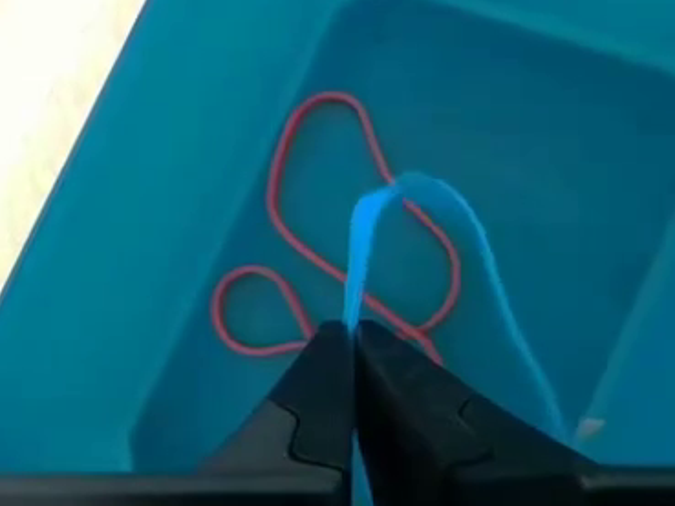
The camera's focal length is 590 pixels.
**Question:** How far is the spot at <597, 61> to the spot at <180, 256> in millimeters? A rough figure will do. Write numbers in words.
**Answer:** one hundred twenty-two millimetres

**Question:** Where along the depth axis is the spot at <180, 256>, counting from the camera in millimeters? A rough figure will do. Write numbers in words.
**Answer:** one hundred sixty-one millimetres

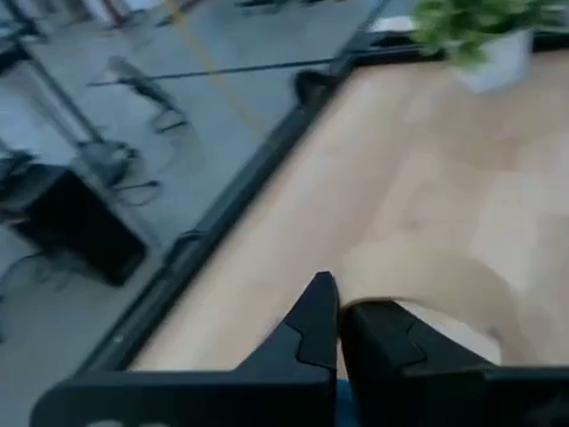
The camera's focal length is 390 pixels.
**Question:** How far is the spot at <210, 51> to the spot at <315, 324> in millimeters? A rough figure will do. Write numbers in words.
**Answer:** four thousand two hundred sixteen millimetres

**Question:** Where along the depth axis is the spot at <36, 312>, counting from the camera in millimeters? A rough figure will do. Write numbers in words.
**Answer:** one thousand nine hundred fifty-eight millimetres

